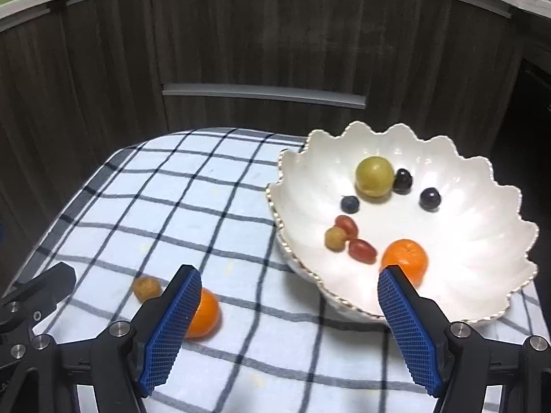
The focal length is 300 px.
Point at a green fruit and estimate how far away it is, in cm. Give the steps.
Position in the image: (375, 175)
Opposite edges: (375, 156), (375, 197)
Size in the image = 197 − 156 = 41 px
Real size ≈ 4.7 cm
Depth = focal length × real size ÷ size in the image = 300 × 4.7 ÷ 41 = 34.4 cm
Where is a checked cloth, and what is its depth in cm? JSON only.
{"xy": [294, 392], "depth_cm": 19.1}
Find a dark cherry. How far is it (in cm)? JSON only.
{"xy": [402, 183], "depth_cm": 35.6}
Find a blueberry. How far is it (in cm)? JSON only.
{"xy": [429, 197], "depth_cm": 33.3}
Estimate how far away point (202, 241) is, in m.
0.306
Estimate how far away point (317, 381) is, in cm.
19.9
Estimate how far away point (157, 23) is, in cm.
67.5
